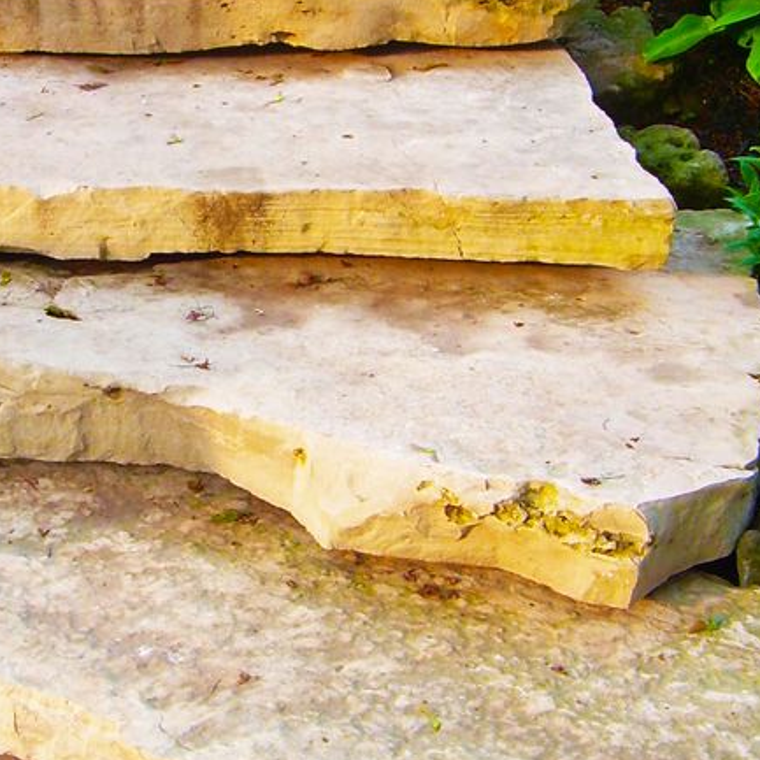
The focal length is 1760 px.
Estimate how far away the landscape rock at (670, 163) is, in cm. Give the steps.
Edge pixels: (649, 126), (721, 206)
Actual span ≈ 24.5 cm
Apparent span = √((721 - 649)² + (206 - 126)²) = 108 px
Distance = focal length × actual span / apparent span = 1760 × 24.5 / 108 = 399.3 cm
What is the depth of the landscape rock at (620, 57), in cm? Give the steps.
Edge pixels: (595, 11), (650, 108)
Actual span ≈ 27.4 cm
Apparent span = √((650 - 595)² + (108 - 11)²) = 112 px
Distance = focal length × actual span / apparent span = 1760 × 27.4 / 112 = 430.6 cm
